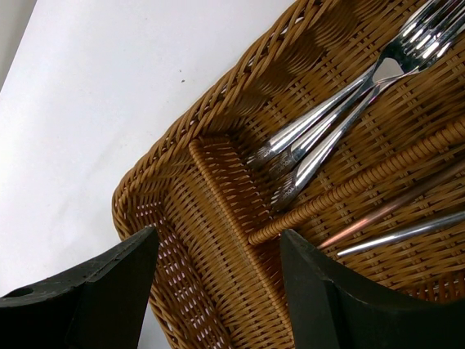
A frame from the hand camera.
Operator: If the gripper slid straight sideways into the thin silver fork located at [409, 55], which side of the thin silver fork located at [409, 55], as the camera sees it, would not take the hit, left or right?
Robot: Right.
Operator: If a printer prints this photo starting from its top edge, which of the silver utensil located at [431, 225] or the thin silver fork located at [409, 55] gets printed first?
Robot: The thin silver fork.
